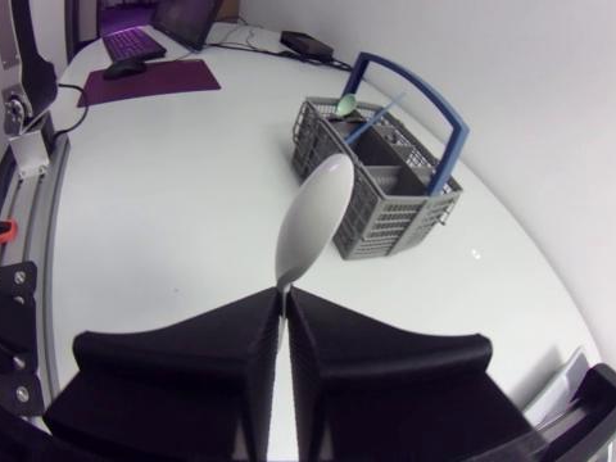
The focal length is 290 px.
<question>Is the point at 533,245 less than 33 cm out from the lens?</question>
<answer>No</answer>
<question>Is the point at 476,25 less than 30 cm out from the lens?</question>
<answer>No</answer>
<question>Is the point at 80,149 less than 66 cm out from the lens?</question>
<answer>Yes</answer>
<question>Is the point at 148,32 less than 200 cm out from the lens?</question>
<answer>Yes</answer>
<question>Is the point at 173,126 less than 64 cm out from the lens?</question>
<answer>Yes</answer>
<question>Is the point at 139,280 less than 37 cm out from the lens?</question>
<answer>Yes</answer>
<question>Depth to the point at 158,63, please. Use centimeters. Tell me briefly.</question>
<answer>65.4 cm or so.</answer>
